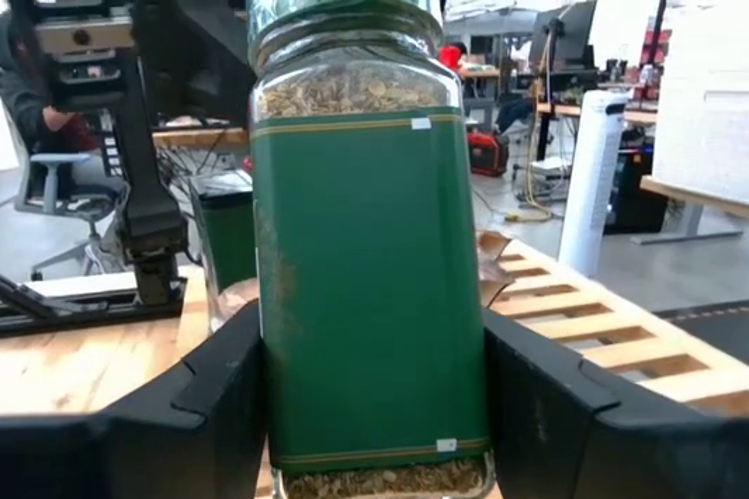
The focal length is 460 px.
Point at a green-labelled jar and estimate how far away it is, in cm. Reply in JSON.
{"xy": [371, 322], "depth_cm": 8.2}
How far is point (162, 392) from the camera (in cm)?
6.4
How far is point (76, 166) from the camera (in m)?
2.29
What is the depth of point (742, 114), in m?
0.78
